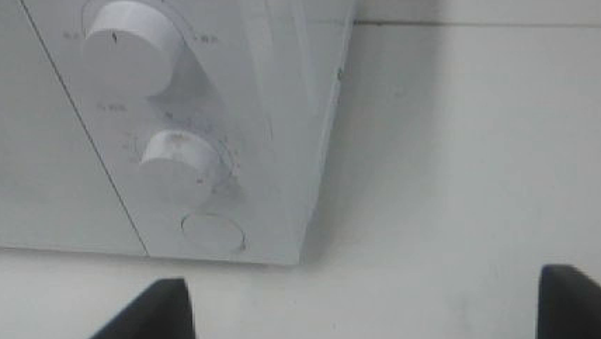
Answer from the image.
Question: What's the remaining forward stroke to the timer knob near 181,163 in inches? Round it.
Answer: 8

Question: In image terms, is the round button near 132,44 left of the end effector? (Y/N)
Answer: Y

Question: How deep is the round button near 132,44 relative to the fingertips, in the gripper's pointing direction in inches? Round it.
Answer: 7

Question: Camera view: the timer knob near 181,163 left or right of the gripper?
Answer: left

